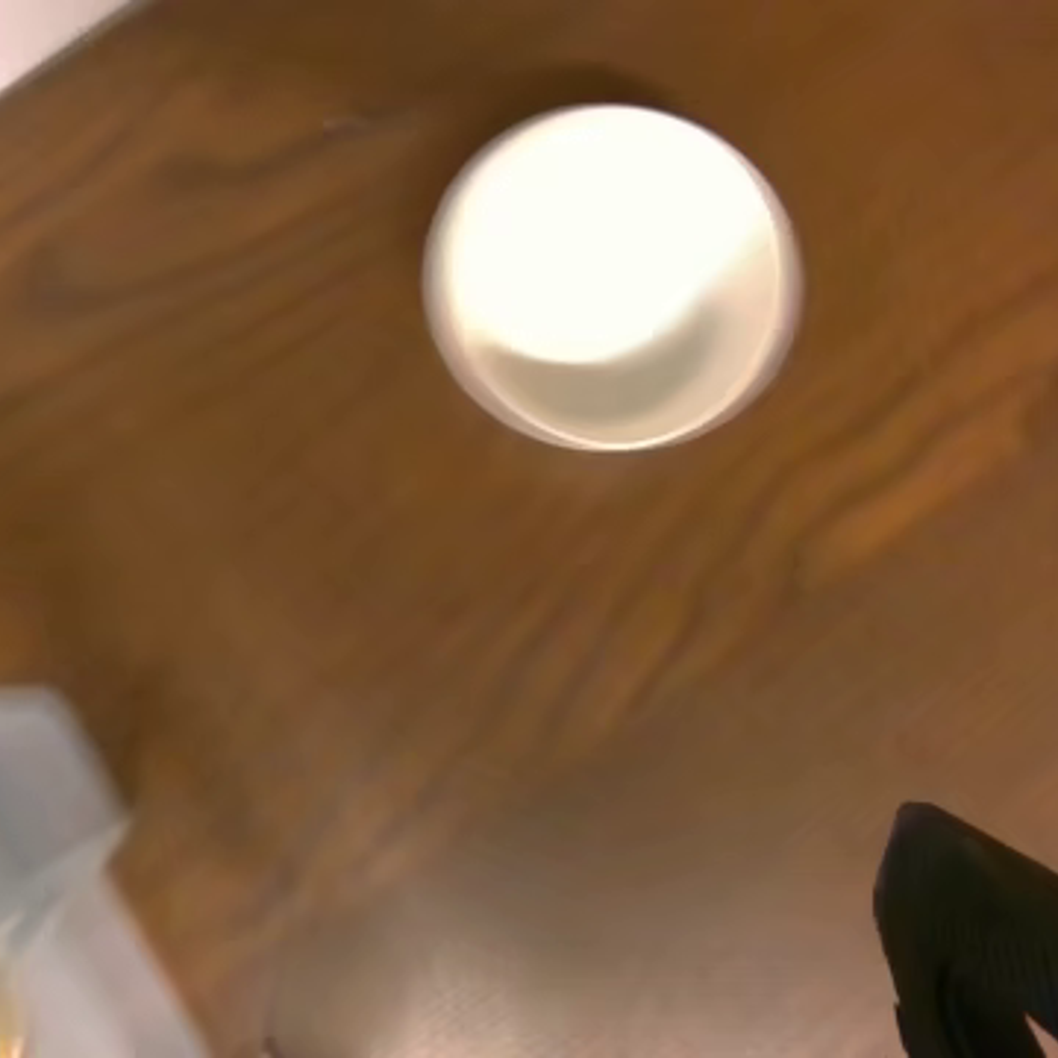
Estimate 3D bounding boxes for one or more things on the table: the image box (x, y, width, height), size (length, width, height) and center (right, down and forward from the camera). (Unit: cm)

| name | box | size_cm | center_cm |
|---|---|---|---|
| white bowl | [423, 106, 376, 344] | [12.5, 11.5, 4.3] | [2.6, -8.7, 35.4] |

